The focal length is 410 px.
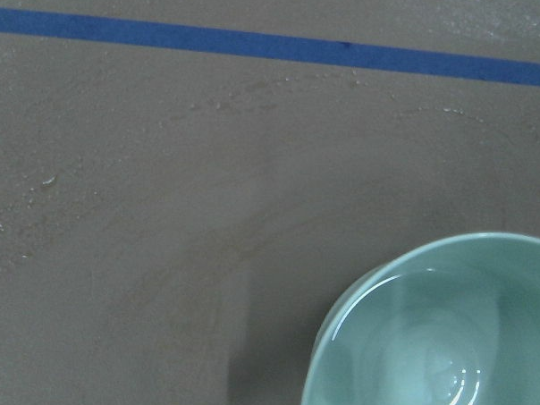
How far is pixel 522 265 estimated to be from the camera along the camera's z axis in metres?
0.155

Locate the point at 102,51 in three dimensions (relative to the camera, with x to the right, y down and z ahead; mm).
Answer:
(-69, -63, 171)

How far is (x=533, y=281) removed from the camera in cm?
15.6

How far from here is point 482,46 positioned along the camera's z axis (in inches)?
7.20

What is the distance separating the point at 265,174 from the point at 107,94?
0.239ft

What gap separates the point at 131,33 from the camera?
0.565 ft

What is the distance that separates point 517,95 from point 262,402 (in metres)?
0.170

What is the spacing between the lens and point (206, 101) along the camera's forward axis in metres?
0.173

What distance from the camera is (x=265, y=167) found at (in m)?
0.173

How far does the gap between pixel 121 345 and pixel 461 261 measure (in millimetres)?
139

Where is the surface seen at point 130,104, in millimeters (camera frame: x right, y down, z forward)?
(-58, -41, 171)

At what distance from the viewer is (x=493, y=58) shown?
0.183 m

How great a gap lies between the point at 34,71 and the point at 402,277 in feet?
0.565

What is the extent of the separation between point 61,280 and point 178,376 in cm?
6.1

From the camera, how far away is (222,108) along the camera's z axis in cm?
17.3

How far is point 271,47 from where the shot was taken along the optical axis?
0.176 m

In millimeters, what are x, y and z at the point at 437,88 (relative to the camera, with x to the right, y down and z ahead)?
(72, -49, 180)
